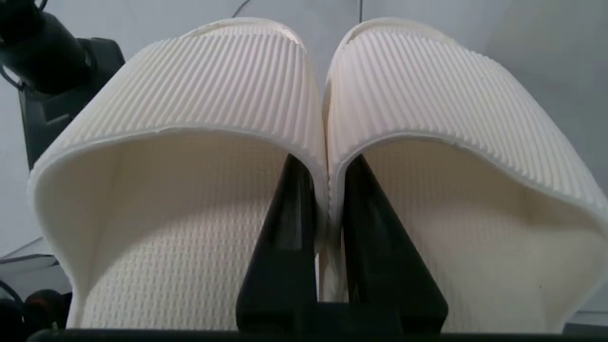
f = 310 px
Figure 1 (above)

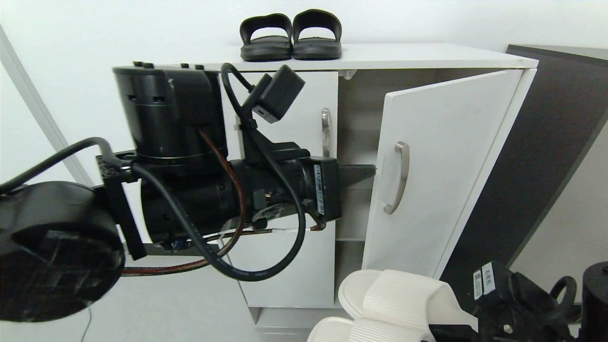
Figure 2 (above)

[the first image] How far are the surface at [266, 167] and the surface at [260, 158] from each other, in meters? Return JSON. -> {"value_m": 0.005}
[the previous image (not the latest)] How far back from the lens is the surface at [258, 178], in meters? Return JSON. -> {"value_m": 0.138}
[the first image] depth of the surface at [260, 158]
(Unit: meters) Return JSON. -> {"value_m": 0.139}
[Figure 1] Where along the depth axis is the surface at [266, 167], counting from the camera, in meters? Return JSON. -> {"value_m": 0.141}
